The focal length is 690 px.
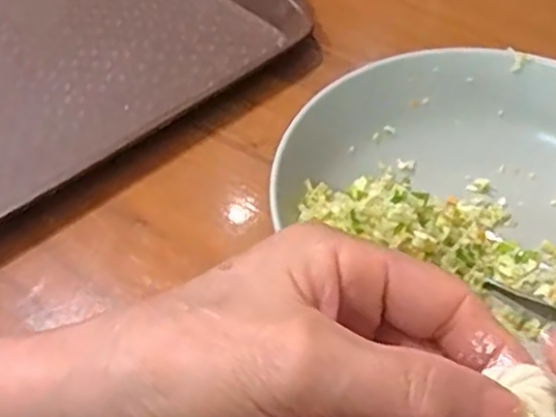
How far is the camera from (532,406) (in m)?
0.18

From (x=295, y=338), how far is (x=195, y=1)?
364 millimetres

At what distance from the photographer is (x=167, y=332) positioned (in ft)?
0.60

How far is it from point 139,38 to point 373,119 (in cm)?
17.5

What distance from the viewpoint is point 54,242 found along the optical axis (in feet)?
1.14

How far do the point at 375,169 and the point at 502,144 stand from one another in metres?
0.07

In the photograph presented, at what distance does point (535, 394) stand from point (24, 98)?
33.0cm

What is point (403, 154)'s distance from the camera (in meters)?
0.37

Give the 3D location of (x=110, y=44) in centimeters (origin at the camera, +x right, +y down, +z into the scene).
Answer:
(-10.7, -10.2, 44.3)

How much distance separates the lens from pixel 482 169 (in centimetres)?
37.2

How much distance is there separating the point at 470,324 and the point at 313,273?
0.05m

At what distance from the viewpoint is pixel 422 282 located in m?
0.21

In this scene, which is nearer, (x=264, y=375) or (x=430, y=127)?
(x=264, y=375)

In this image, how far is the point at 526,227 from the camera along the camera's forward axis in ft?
1.15

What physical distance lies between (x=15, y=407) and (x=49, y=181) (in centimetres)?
17.8

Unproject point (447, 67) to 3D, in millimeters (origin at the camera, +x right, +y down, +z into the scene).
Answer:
(85, -71, 366)

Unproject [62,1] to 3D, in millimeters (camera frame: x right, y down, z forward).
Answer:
(-148, -139, 476)

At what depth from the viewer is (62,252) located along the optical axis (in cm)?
35.1

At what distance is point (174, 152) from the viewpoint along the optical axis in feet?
1.27
